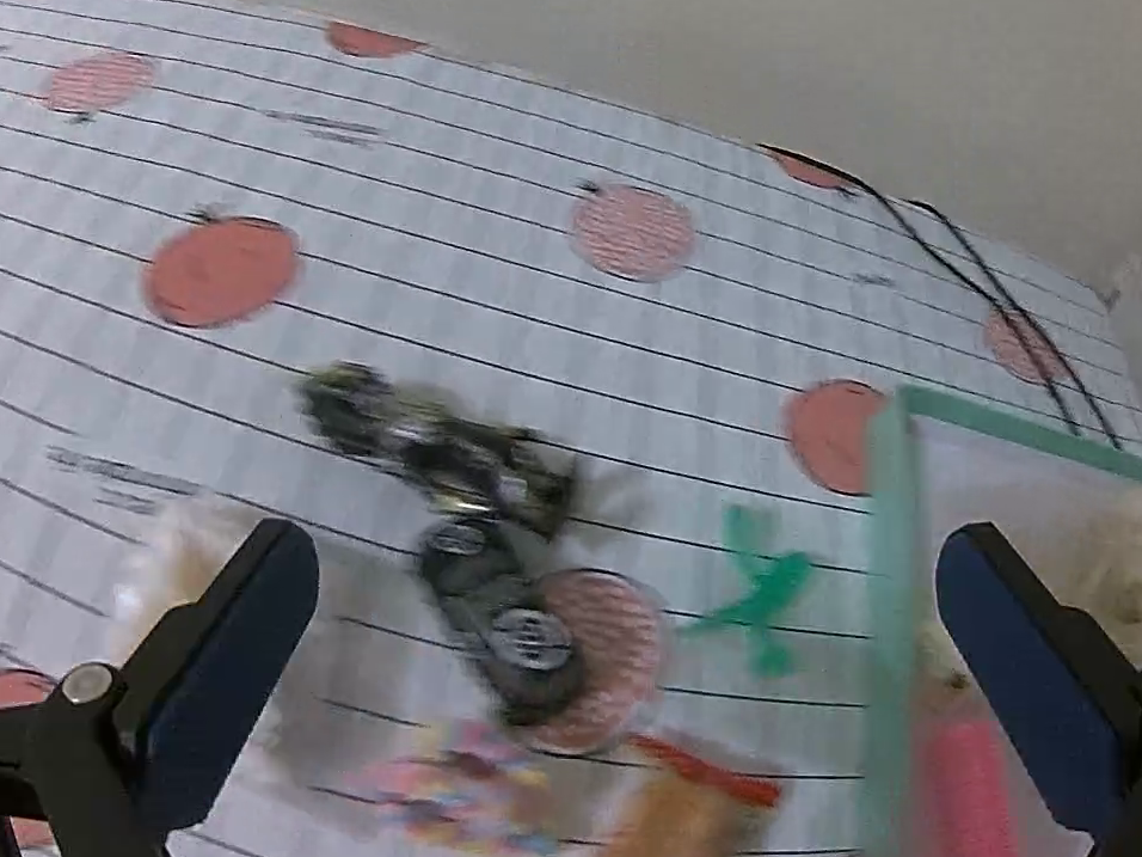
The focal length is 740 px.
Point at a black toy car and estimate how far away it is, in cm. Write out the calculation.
Position in the image: (477, 470)
Opposite edges: (301, 397), (570, 505)
Span in pixels = sqrt((570 - 301)^2 + (505 - 397)^2) = 290 px
Real span: about 10.1 cm
Distance = focal length * real span / span in pixels = 740 * 10.1 / 290 = 25.8 cm
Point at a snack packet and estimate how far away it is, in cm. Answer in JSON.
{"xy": [675, 848], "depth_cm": 17.6}
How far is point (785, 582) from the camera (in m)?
0.260
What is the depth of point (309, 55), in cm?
38.9
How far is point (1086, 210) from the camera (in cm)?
53.6
